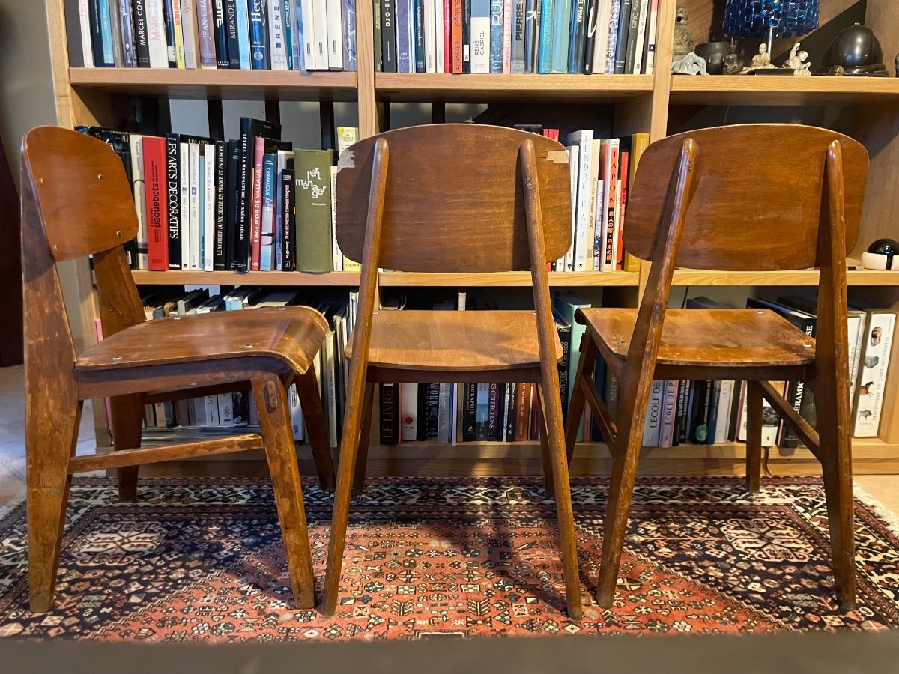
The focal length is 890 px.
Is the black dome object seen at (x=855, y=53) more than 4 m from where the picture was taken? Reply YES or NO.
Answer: NO
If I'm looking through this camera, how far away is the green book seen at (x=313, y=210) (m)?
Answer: about 2.0 m
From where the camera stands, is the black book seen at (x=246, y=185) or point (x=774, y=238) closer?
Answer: point (x=774, y=238)
